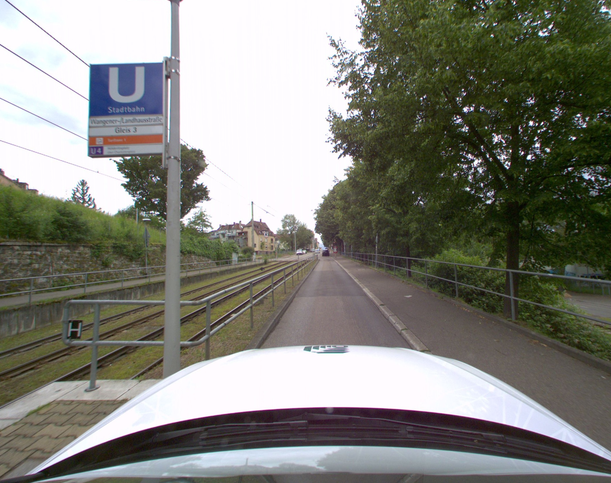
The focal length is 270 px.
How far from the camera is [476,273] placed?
1429 centimetres

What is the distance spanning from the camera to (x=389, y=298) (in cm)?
732

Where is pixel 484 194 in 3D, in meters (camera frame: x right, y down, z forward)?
(4.89, -1.26, 7.09)

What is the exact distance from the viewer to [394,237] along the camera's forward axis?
39.3ft

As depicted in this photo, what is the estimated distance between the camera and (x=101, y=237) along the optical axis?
1642 centimetres

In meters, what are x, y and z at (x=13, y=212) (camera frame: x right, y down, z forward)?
(-12.17, -1.19, 12.27)

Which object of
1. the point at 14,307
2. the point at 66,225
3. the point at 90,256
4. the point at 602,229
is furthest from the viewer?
the point at 90,256

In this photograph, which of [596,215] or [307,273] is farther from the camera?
[307,273]

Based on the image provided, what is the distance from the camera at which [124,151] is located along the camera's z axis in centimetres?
273

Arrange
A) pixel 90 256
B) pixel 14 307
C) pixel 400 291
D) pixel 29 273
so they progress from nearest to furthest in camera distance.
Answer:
pixel 400 291
pixel 14 307
pixel 29 273
pixel 90 256

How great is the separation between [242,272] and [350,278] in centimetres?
1840

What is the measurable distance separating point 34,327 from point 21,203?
5999mm

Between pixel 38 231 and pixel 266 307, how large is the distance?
12.8m

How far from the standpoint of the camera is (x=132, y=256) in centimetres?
1844

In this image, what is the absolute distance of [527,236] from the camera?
5.88 meters

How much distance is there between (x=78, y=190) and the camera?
67.4 m

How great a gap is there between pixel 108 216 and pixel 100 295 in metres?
10.3

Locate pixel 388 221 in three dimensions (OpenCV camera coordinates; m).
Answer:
(3.71, -0.85, 11.82)

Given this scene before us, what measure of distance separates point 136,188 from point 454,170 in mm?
34168

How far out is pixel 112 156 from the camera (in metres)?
2.72

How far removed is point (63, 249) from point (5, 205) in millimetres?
3006

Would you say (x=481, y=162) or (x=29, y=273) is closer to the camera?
(x=481, y=162)

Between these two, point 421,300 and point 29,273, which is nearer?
point 421,300
